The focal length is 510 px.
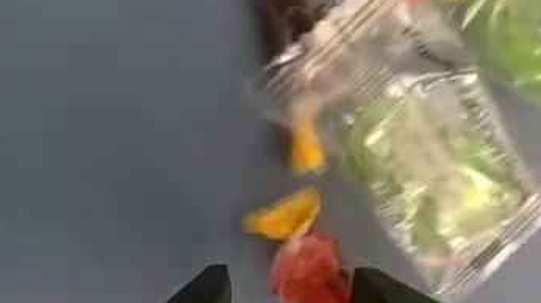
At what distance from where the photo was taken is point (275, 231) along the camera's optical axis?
10.6cm

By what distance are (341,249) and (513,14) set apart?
5.7 centimetres

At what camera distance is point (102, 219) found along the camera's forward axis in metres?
0.105

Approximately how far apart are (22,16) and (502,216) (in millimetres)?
108

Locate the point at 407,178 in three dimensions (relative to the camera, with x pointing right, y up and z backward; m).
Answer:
(0.028, -0.006, -0.106)

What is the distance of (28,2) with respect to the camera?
9.6cm

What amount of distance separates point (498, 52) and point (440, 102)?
0.049ft

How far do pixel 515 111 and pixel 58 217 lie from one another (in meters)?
0.098

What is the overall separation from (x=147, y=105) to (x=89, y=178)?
20mm

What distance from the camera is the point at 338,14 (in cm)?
9.5

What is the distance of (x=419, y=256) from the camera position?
0.373ft

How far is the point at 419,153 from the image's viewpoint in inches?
4.11

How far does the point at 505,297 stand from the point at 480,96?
2.01 inches

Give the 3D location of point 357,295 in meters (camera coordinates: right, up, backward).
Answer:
(0.018, -0.029, -0.102)

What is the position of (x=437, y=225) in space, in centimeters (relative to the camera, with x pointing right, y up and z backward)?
(3.6, -1.6, -11.1)

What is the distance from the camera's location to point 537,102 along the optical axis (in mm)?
109

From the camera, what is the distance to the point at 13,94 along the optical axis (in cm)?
9.8

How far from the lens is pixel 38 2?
9.6 cm
